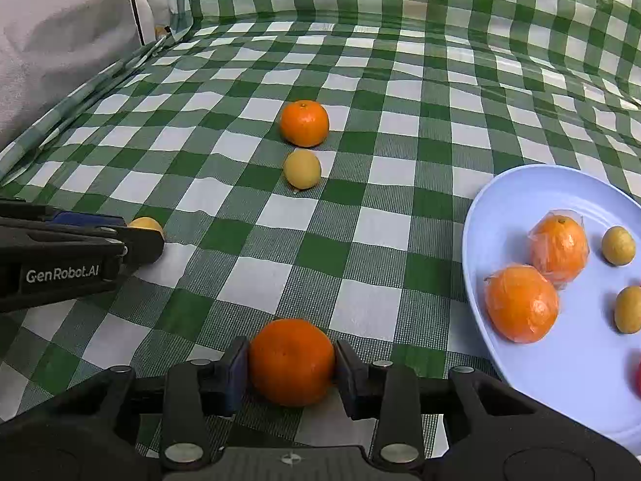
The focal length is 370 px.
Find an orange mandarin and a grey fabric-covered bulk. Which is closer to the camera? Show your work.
Orange mandarin: at (292, 359), depth: about 12.7 cm
Grey fabric-covered bulk: at (27, 46), depth: about 25.7 cm
Compare the depths: 12.7 < 25.7
Closer: orange mandarin
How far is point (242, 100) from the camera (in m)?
0.319
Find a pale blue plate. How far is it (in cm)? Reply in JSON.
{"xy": [491, 207], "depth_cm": 19.7}
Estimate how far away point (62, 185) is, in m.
0.266
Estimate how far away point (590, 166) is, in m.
0.235
